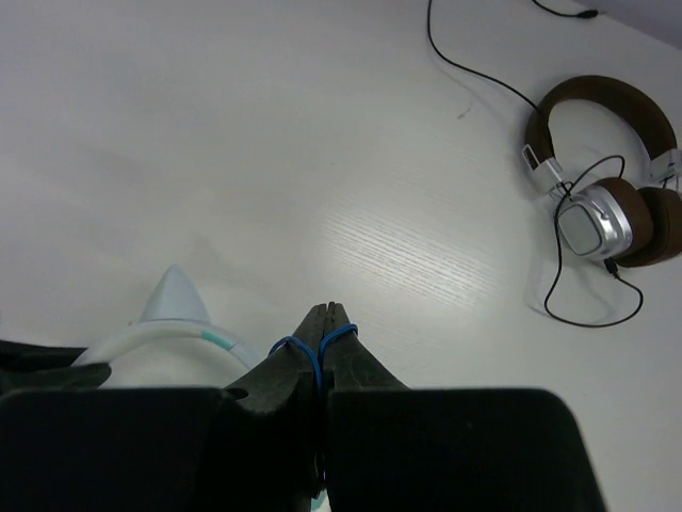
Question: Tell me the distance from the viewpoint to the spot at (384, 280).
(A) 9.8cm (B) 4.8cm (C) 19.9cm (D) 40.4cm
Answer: (D) 40.4cm

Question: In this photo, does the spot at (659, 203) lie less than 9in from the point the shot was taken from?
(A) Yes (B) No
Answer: (B) No

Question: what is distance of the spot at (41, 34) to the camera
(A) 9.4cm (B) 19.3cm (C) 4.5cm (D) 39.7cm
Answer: (D) 39.7cm

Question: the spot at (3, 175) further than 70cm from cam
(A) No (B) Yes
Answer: (A) No

